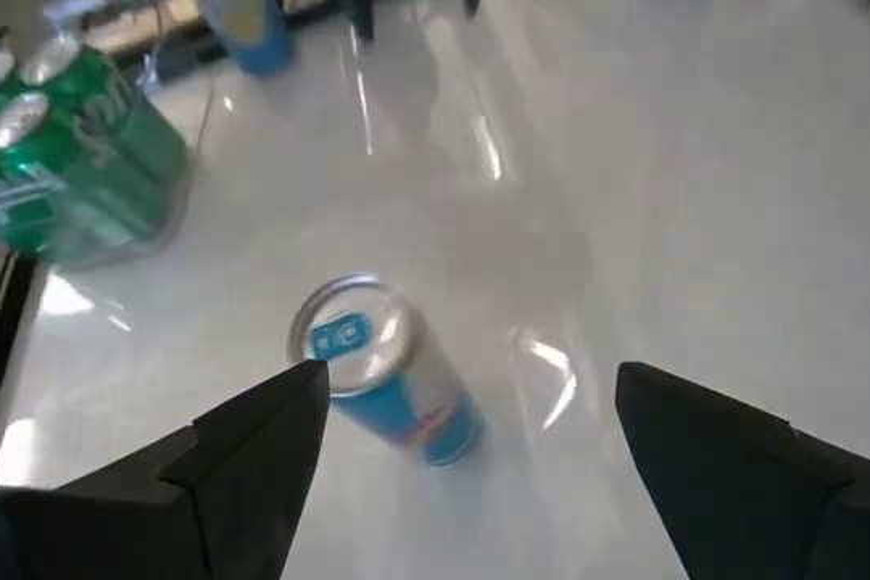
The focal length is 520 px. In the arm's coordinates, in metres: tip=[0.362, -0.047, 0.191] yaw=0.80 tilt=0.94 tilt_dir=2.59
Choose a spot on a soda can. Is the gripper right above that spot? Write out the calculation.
Soda can: at (360, 329)
Spot straight below the gripper: (564, 525)
Error right in the picture: about -0.056 m
Error up in the picture: about 0.052 m
Picture right, in the arm's axes = (cos(yaw), sin(yaw)) = (cos(0.80), sin(0.80)) = (0.697, 0.717)
Picture up, in the arm's axes = (-sin(yaw), cos(yaw)) = (-0.717, 0.697)
Move = error right * picture right + error up * picture up = -0.056 * (0.697, 0.717) + 0.052 * (-0.717, 0.697) = (-0.076, -0.004) m
New position = tip + move = (0.362, -0.047) + (-0.076, -0.004) = (0.286, -0.051) m
Distance to move = sqrt((-0.076)^2 + (-0.004)^2) = 0.076 m
Lined up (within 0.02 m)? 0.076 >= 0.02, so no
